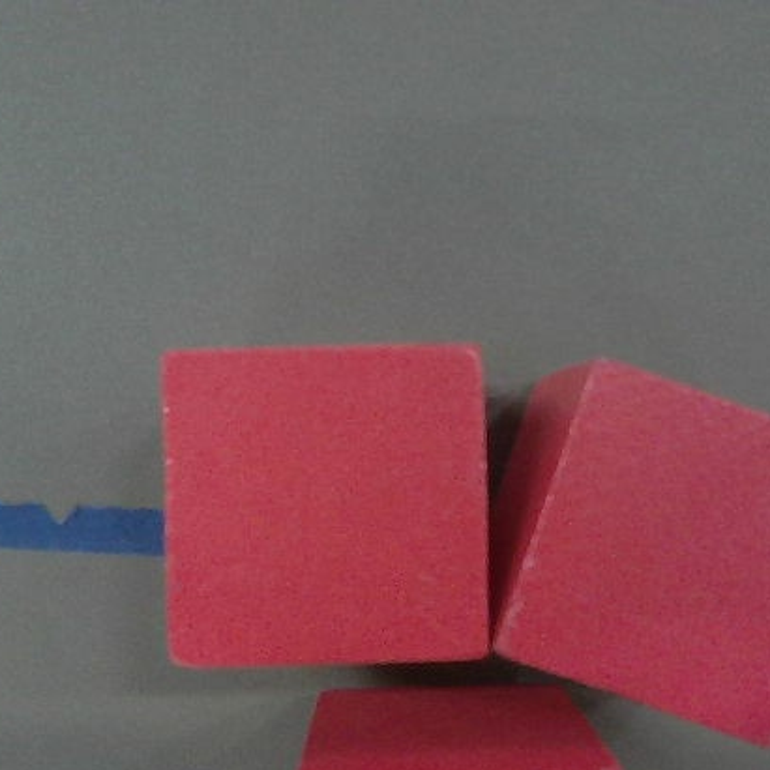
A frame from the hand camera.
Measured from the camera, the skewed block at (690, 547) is 140 mm away.
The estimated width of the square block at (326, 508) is 50 mm.
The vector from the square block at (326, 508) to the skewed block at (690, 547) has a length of 59 mm.
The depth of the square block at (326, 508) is 137 mm.
